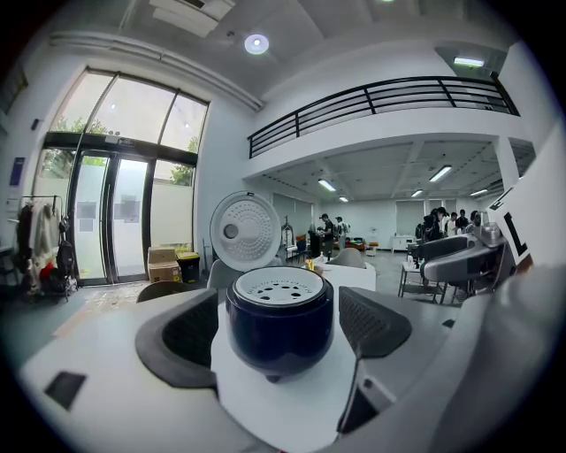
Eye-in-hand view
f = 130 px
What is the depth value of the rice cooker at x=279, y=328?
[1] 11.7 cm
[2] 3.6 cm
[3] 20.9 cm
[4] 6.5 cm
[3]
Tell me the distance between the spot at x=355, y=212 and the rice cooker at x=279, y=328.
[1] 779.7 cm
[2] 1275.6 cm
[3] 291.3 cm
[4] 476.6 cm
[1]
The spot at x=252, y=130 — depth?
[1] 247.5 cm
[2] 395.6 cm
[2]
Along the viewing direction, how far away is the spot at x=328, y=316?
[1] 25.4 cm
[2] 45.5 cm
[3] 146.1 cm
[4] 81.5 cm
[1]
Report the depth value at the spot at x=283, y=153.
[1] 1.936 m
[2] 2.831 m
[2]
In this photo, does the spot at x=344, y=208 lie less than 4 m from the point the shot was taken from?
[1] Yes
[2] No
[2]
